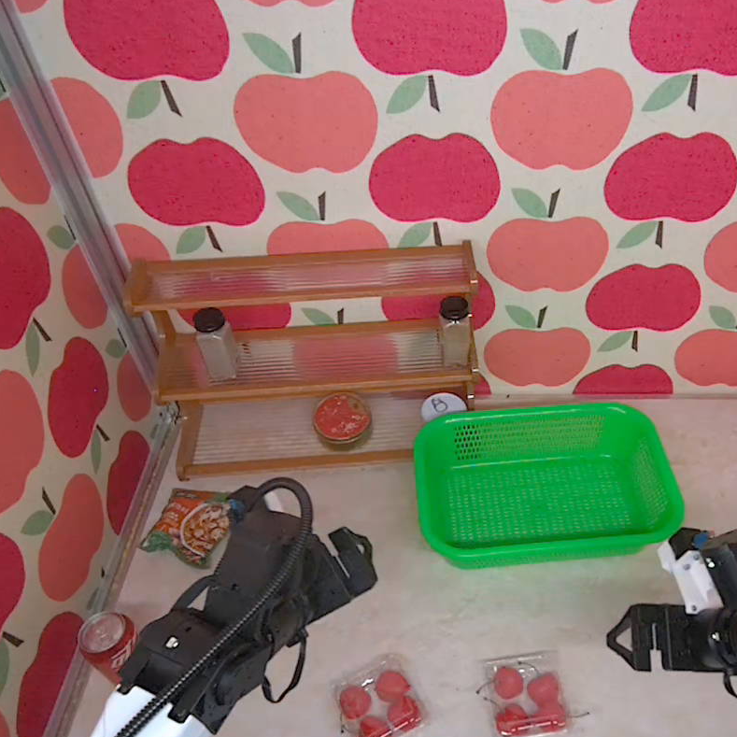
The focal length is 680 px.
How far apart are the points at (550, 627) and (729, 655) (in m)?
0.343
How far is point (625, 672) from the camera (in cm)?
91.1
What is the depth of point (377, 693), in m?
0.876
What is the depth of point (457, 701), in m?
0.889
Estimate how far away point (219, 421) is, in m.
1.201
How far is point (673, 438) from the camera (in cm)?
117.1
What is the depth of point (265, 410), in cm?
121.7
